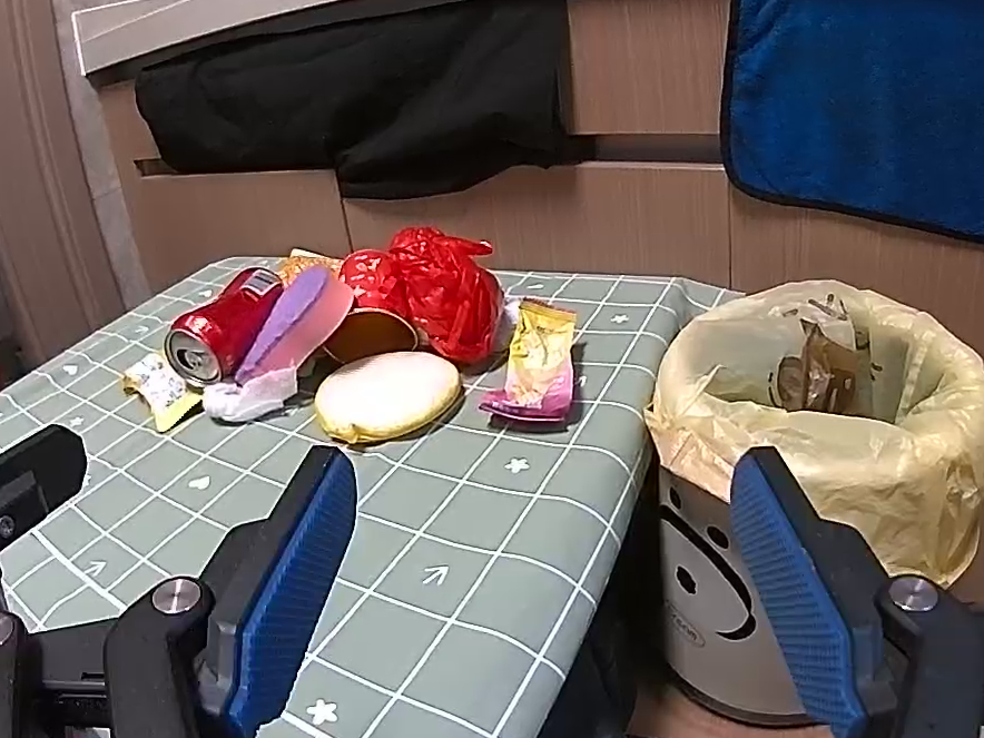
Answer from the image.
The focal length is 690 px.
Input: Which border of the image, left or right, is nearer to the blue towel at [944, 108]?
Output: right
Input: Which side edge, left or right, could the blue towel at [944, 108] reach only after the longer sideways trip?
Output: left
